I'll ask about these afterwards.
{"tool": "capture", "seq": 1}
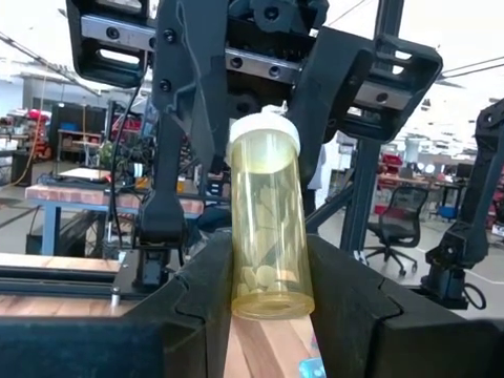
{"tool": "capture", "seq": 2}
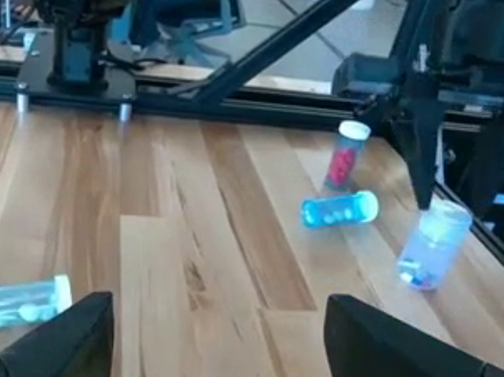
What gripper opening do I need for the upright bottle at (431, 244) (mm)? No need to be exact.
35 mm.
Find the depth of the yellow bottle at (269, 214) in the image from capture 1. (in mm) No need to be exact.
99 mm.
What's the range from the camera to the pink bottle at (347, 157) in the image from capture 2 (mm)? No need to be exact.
495 mm.
